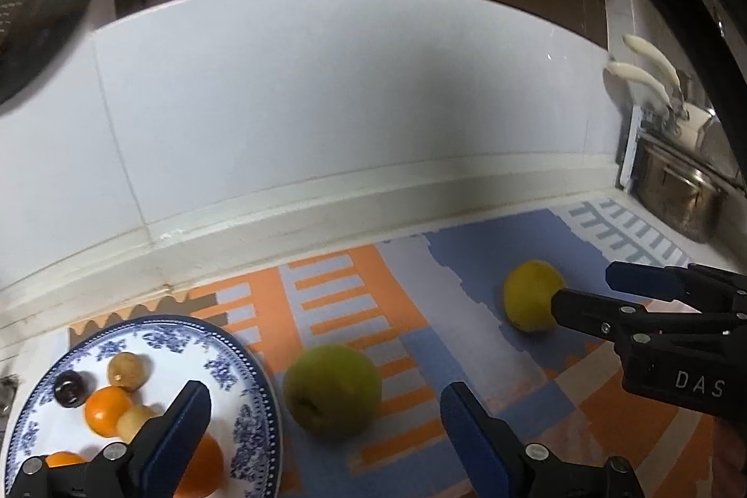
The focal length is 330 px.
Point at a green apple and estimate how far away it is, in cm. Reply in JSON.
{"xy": [333, 385], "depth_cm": 14.2}
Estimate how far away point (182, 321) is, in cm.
22.6
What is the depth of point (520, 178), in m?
0.326
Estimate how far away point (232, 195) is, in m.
0.269
